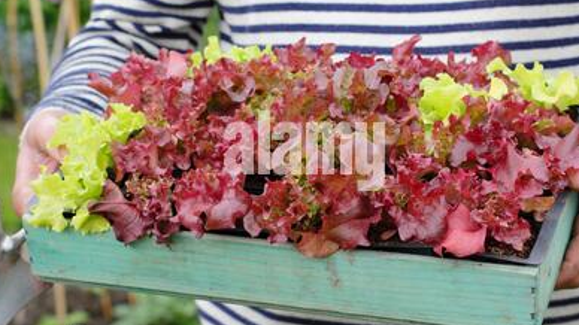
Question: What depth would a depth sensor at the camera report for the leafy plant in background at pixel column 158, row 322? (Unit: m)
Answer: 2.84 meters

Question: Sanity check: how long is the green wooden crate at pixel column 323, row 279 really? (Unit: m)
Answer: 0.43 meters

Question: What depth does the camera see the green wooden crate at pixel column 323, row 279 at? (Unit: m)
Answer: 1.28 meters

